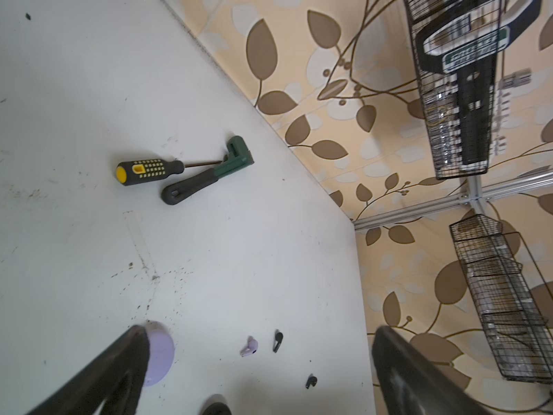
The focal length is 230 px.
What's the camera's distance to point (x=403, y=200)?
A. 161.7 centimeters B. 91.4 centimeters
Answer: B
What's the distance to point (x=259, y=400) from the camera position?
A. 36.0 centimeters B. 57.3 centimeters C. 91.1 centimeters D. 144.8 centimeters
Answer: A
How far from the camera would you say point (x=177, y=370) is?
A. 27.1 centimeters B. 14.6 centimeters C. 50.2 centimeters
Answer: A
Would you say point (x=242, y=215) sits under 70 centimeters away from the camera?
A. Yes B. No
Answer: A
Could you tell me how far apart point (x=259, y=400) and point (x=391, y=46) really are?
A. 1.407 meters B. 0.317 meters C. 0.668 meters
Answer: C
